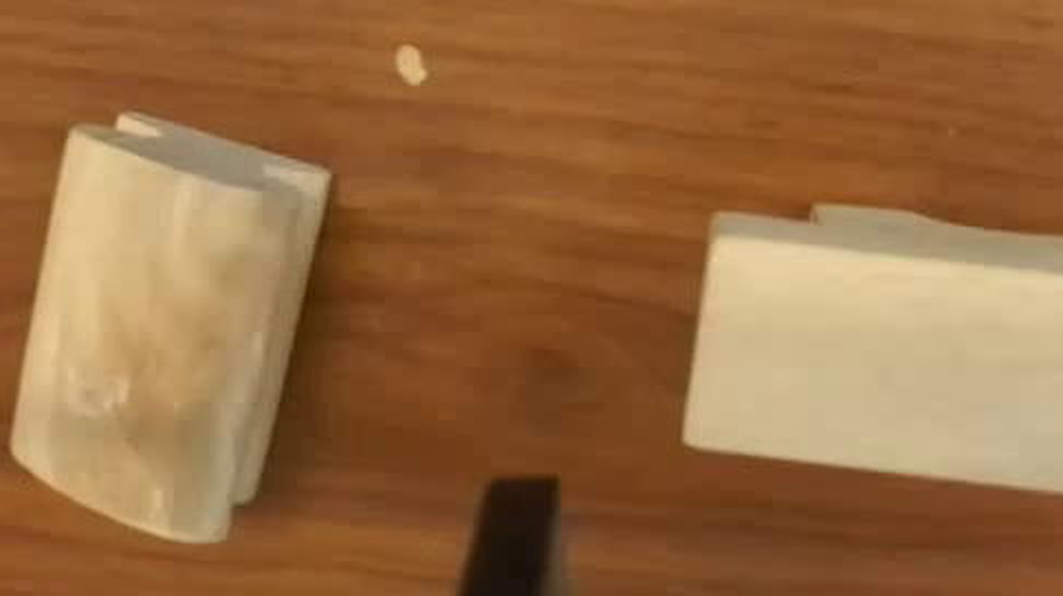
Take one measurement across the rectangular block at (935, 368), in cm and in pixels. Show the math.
Actual size ≈ 3.1 cm
Edges: (922, 474), (952, 236)
Size in the image = √((952 - 922)² + (474 - 236)²) = 240 px
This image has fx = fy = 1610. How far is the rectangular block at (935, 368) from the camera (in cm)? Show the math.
Distance from the camera = focal length × actual size / size in the image = 1610 × 3.1 / 240 = 20.8 cm
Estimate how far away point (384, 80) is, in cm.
24.0
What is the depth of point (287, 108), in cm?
24.2
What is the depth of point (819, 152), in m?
0.24
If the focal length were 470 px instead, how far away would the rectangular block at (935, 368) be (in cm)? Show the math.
Distance from the camera = focal length × actual size / size in the image = 470 × 3.1 / 240 = 6.1 cm
